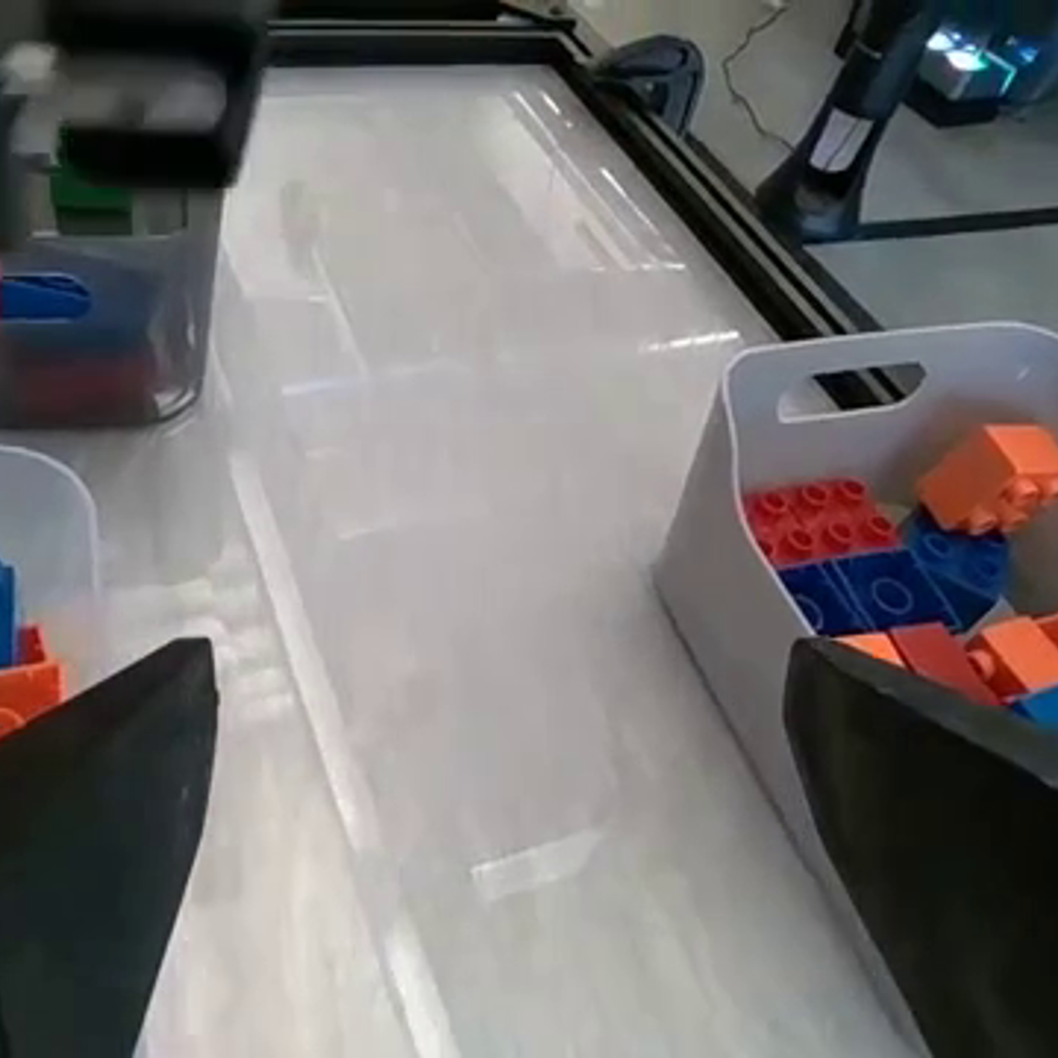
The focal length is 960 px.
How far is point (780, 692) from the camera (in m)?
0.259
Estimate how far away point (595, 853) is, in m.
0.260
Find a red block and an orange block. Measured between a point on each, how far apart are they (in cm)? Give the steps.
Red block: pixel (927, 648), depth ≈ 27.7 cm
Orange block: pixel (1006, 471), depth ≈ 29.6 cm
Difference in the image plane ≈ 6.4 cm
Depth difference = 29.6 - 27.7 = 1.9 cm
Distance = sqrt(difference in the image plane^2 + depth difference^2) = sqrt(6.4^2 + 1.9^2) = 6.7 cm
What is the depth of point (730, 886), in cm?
25.9
